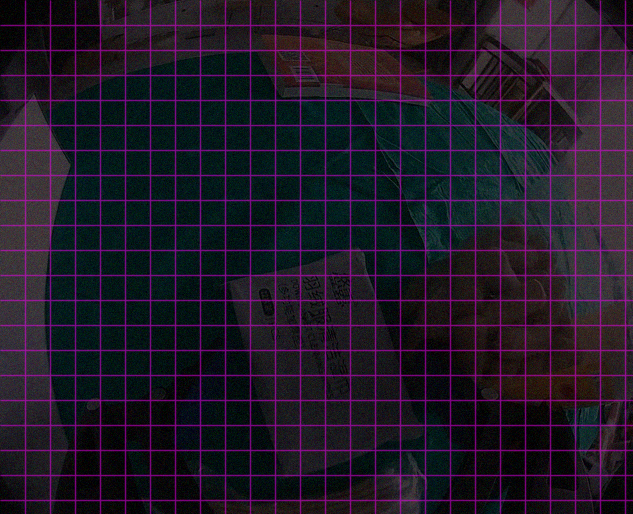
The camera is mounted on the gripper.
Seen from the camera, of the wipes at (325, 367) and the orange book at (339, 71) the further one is the orange book.
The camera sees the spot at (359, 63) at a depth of 27.7 centimeters.
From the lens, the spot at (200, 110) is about 21.3 centimeters away.
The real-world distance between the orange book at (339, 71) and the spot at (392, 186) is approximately 18.0 centimeters.
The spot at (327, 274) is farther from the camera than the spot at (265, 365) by 2.6 centimeters.
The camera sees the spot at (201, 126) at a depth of 20.3 centimeters.
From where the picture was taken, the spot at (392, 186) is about 21.1 centimeters away.
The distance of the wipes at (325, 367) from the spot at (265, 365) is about 3.1 centimeters.
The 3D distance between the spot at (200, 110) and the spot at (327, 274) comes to 21.7 centimeters.
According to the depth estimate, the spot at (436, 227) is 20.4 centimeters from the camera.
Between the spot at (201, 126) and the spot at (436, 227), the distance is 23.4 centimeters.
